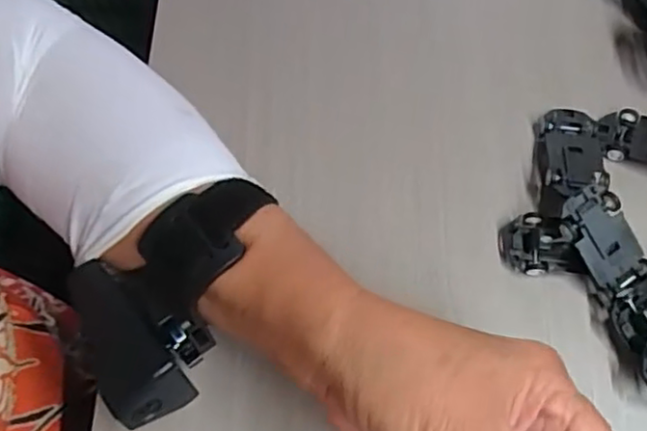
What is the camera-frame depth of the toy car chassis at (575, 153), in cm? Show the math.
Edge pixels: (566, 109), (566, 198)
Real size across the view ≈ 4.7 cm
Size in the image = 198 − 109 = 89 px
Focal length ≈ 640 px
Distance = focal length × real size / size in the image = 640 × 4.7 / 89 = 33.8 cm
